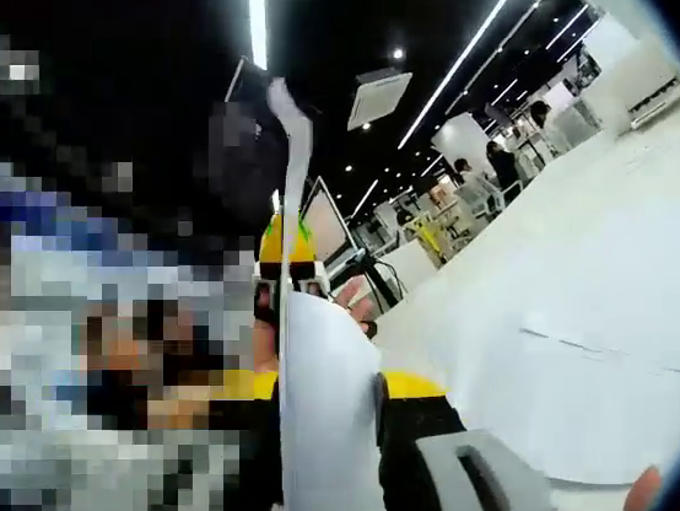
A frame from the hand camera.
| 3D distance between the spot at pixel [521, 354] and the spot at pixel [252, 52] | 224.9 centimeters |
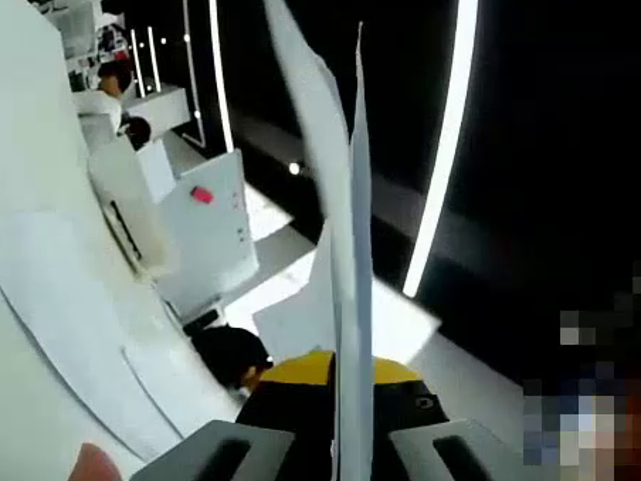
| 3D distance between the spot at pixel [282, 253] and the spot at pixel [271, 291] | 65.7 centimeters |
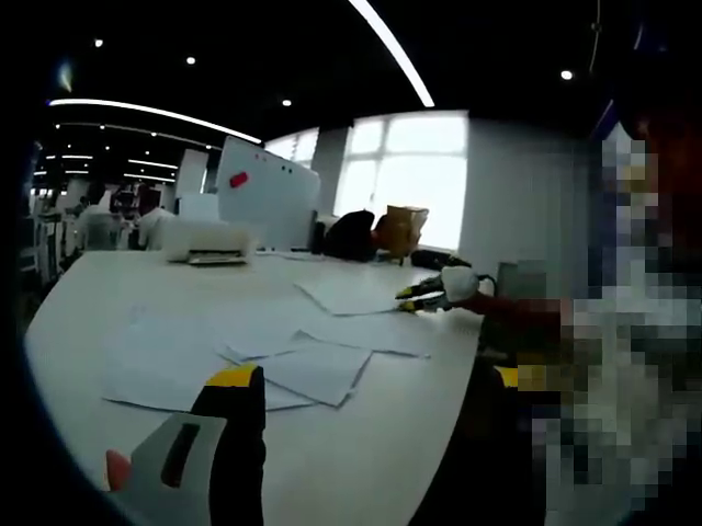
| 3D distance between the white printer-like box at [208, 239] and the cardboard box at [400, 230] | 139.7 centimeters |
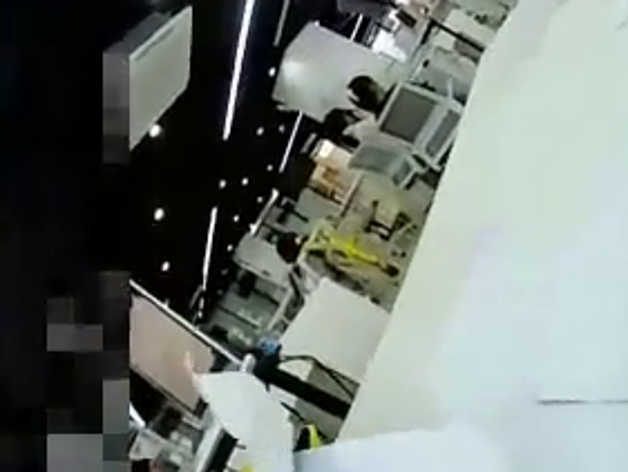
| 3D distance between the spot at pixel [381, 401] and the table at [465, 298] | 14.6 centimeters |
